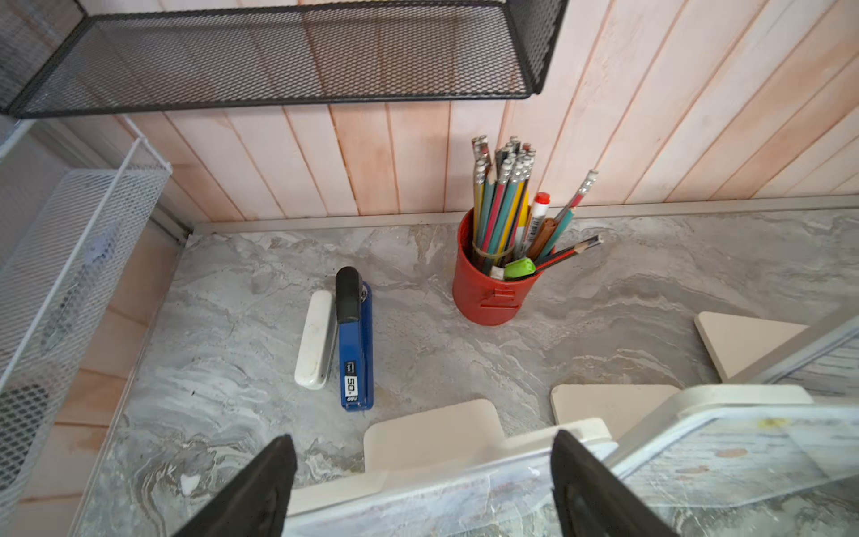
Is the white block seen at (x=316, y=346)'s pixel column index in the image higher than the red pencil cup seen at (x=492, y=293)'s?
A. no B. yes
A
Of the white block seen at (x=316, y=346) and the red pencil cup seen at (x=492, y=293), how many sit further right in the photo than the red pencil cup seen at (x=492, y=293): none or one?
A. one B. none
B
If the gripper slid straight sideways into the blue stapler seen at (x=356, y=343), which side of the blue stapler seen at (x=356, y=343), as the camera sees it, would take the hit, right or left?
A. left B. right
B
